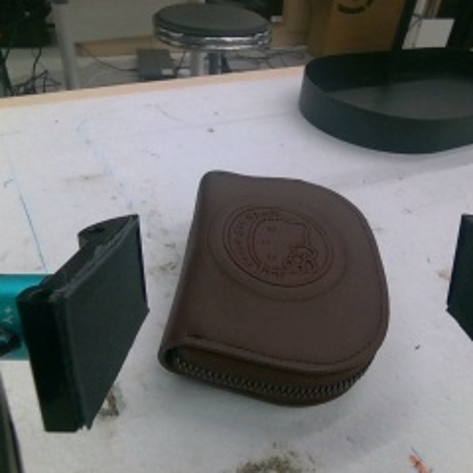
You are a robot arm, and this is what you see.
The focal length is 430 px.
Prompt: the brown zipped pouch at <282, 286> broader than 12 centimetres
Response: No.

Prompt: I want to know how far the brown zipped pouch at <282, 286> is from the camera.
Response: Looks like 169 millimetres.

